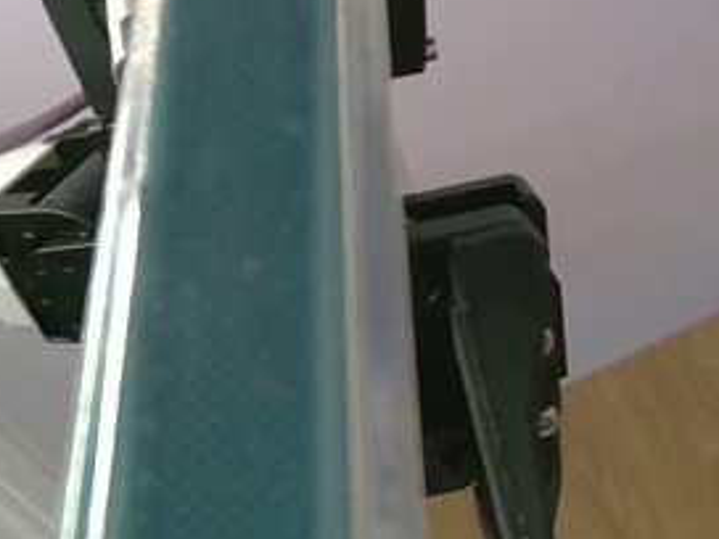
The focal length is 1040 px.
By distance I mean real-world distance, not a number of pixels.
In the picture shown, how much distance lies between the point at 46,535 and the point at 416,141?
1.303 ft

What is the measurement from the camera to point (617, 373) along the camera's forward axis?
784 mm

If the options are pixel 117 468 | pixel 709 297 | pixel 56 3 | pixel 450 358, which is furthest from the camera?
pixel 709 297

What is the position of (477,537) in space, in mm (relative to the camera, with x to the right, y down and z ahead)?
(80, 185, 714)

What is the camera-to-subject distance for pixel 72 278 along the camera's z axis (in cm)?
33.6

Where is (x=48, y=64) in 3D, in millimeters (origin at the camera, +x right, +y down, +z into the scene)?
(-226, -149, 744)

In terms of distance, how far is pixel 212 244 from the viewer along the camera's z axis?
0.065 metres

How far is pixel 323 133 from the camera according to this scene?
71mm

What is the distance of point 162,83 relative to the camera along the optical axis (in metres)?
0.072

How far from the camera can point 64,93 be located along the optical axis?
752 mm

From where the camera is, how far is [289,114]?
71 millimetres

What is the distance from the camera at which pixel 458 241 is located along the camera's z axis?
0.217 metres

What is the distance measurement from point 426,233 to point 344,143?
15.1 centimetres

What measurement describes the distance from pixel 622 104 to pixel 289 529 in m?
0.756

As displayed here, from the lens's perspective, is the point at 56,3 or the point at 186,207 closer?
the point at 186,207

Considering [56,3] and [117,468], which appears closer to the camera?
[117,468]

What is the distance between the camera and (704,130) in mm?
783

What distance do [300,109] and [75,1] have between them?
0.792 feet

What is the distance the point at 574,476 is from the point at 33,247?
47.6 cm

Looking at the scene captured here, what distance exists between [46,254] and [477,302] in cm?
18.3

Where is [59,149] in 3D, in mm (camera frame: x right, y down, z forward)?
(-111, -44, 378)

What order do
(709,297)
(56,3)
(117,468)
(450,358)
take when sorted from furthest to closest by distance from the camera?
(709,297) → (56,3) → (450,358) → (117,468)

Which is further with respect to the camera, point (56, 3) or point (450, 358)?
point (56, 3)
